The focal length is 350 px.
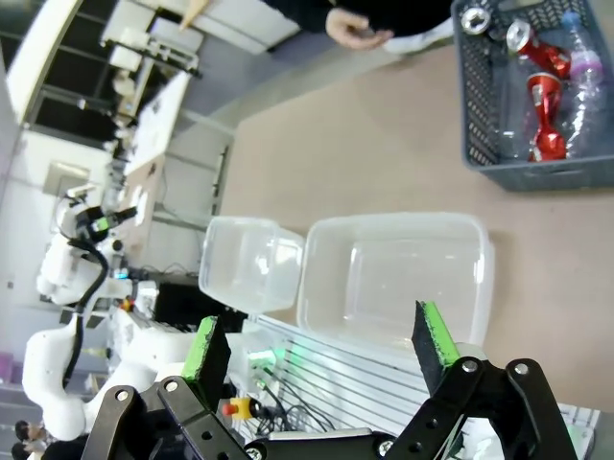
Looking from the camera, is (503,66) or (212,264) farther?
(212,264)

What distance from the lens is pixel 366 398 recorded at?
29.32 inches

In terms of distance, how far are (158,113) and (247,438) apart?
2367mm

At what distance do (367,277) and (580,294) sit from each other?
37.7 cm

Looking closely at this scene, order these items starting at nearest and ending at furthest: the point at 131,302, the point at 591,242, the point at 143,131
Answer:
the point at 591,242 → the point at 131,302 → the point at 143,131

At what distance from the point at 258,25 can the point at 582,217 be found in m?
3.281

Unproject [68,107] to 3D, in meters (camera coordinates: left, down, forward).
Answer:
(4.147, -2.258, 4.732)

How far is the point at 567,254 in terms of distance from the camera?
378 mm

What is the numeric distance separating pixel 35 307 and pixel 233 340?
5744 millimetres

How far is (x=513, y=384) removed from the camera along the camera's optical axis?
8.4 cm

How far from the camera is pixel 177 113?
206.2 centimetres

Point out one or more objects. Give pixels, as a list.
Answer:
- clear bottle (582,65)

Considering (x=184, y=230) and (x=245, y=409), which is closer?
(x=245, y=409)

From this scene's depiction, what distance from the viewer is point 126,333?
207.4 centimetres

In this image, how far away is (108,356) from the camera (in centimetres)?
246.5

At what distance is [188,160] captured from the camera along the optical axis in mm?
3397

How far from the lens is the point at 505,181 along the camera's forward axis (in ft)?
1.365

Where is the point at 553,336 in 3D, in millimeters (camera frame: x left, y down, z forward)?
(-331, 134, 373)
